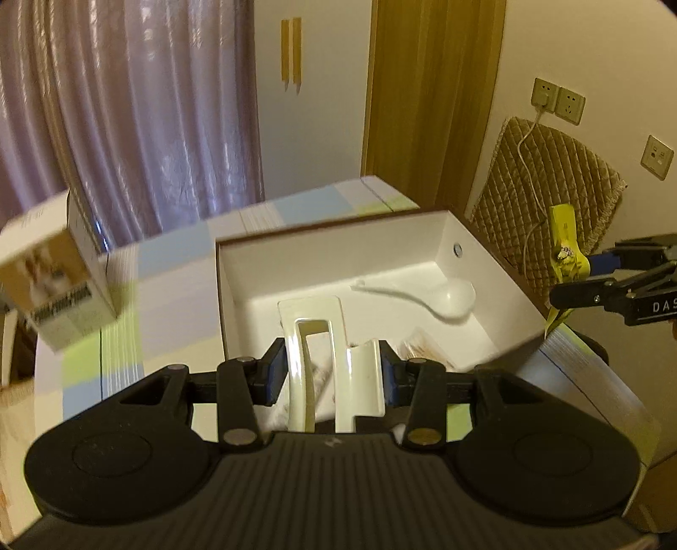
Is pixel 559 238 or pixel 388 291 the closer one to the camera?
pixel 559 238

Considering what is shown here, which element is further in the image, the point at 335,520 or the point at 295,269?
the point at 295,269

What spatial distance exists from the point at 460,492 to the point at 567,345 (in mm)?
503

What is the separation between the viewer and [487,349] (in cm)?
39.5

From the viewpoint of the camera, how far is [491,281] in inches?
15.40

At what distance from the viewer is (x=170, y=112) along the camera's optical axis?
109.3 cm

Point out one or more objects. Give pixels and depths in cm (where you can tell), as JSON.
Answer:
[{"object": "worktop", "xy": [296, 203], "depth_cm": 65.4}, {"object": "white hair clip", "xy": [313, 351]}, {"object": "white box", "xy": [448, 237], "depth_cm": 47.0}]

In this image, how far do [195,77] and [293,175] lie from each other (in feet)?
2.048

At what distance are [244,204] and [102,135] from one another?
0.827 m

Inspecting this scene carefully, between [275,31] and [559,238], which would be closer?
[559,238]

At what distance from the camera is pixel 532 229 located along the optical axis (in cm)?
80.3

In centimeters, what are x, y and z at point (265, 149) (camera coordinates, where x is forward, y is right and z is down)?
(132.7, -30.6, -53.9)

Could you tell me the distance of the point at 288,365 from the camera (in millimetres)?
131

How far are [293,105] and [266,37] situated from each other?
33.9 cm

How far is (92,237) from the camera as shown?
1127 mm

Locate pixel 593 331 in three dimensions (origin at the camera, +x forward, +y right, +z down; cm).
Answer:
(74.4, 84.1, 19.9)

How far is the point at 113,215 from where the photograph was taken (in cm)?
119.3

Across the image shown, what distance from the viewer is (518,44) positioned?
2.113ft
